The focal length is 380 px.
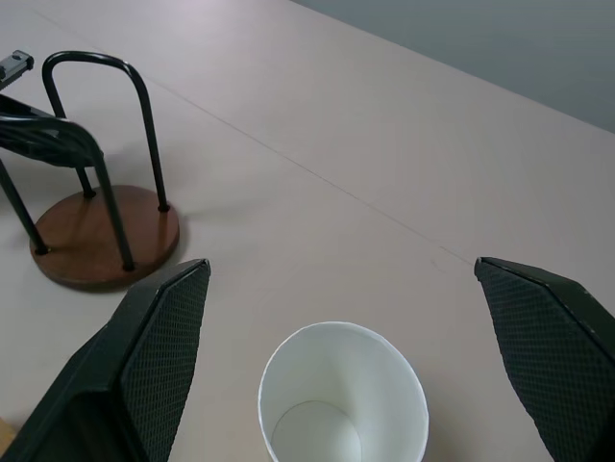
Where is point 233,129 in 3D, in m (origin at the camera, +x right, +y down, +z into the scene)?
(-0.076, -0.112, 0.417)

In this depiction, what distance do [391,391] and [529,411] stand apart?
10.6 centimetres

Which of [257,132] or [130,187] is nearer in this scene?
[130,187]

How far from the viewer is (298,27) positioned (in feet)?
2.106

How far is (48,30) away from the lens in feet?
1.695

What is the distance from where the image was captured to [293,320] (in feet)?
0.885

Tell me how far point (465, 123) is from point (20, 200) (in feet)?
1.607

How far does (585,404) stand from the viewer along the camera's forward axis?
6.4 centimetres

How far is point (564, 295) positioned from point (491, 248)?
304 millimetres

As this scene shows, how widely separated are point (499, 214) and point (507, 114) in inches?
9.24

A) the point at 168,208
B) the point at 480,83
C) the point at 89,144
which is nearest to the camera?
the point at 89,144

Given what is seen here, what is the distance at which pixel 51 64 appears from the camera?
261 mm

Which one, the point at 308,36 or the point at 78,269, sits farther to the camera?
the point at 308,36

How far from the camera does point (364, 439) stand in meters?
0.208

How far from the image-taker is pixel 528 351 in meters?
0.080

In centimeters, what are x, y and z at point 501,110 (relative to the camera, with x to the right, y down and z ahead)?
(28.7, -17.6, 54.5)

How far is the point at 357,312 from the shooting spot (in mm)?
282

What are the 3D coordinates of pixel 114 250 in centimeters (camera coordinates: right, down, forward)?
(-14.0, 1.5, 28.0)

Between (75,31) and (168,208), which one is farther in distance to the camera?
(75,31)

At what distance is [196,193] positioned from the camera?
1.115 feet

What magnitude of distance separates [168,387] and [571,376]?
0.074 meters

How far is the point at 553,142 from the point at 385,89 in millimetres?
235

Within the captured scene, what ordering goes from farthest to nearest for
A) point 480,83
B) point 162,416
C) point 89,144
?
point 480,83, point 89,144, point 162,416
